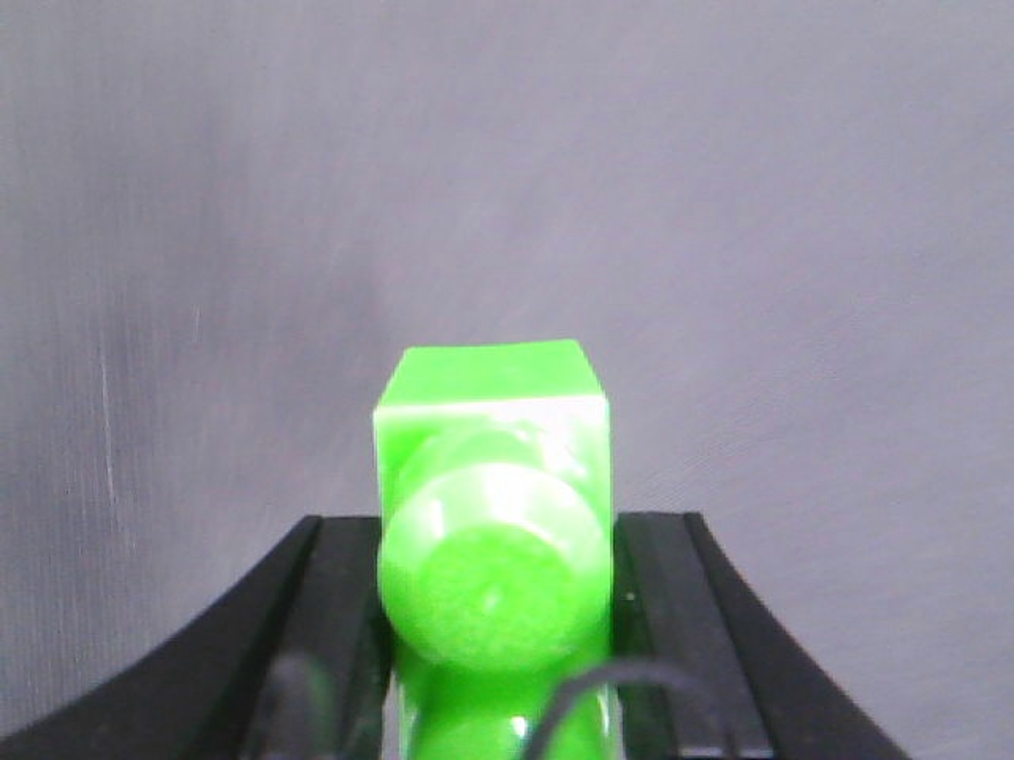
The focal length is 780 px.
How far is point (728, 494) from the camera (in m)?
0.306
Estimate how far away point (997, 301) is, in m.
0.332
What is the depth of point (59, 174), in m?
0.313
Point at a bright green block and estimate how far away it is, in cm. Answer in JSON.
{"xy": [495, 566], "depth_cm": 8.8}
